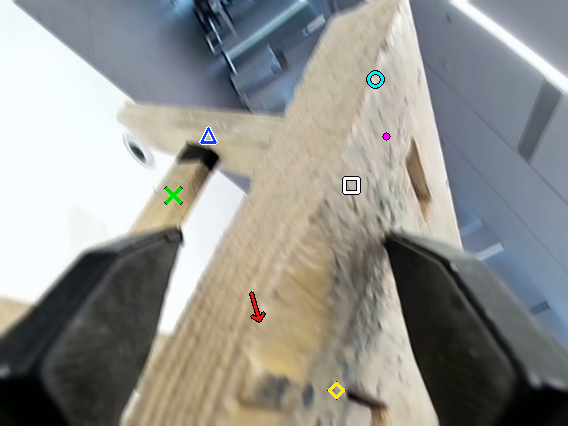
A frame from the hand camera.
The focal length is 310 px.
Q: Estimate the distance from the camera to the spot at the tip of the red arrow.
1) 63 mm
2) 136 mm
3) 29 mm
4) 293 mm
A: 1
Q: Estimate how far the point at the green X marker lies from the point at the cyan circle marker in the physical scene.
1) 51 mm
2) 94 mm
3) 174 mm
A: 2
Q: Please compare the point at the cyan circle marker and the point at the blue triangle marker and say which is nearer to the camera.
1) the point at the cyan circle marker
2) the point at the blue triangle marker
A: 1
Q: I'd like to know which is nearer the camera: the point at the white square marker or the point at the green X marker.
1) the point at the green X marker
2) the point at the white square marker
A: 2
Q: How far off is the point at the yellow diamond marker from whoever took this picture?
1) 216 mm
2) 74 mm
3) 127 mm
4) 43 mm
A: 2
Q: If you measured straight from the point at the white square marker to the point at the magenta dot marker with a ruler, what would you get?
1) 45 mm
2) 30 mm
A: 2
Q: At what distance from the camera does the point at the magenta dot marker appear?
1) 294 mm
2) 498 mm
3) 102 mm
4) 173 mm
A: 3
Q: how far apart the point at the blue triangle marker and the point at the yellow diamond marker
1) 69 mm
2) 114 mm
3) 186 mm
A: 2
